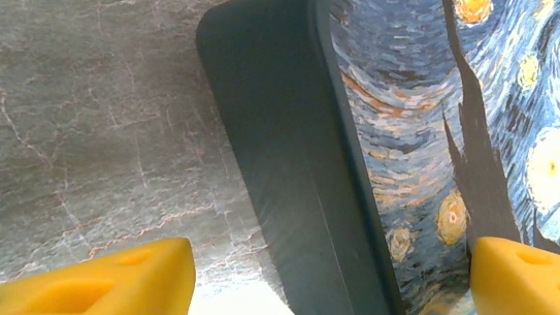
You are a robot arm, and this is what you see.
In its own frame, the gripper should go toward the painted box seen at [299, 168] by 0.3in left and 0.8in up.
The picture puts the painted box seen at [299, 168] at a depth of 3.5in.
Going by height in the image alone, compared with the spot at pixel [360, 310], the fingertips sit higher.
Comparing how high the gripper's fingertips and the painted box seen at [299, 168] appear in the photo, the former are lower.
